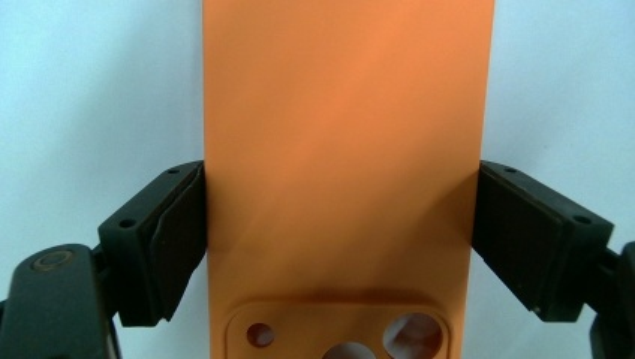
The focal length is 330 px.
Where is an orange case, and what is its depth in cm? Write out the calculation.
Location: (345, 80)
Edge pixels: (207, 179), (475, 179)
Size in the image = 475 - 207 = 268 px
Physical size: about 6.7 cm
Distance from the camera = focal length * physical size / size in the image = 330 * 6.7 / 268 = 8.2 cm
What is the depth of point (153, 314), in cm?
6.3
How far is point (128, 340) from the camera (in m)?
0.106
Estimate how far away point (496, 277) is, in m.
0.106
